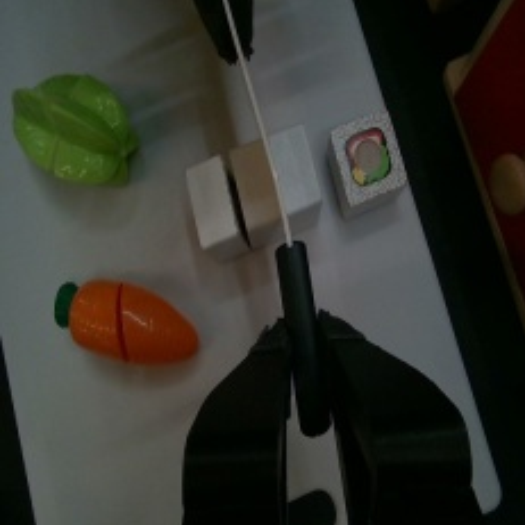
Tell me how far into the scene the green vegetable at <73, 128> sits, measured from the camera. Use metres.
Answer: around 0.253 metres
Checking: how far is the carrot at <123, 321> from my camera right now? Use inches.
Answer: around 9.5 inches
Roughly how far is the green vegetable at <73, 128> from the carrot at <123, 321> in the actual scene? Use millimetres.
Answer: around 111 millimetres
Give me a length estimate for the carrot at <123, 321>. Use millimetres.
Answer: around 107 millimetres
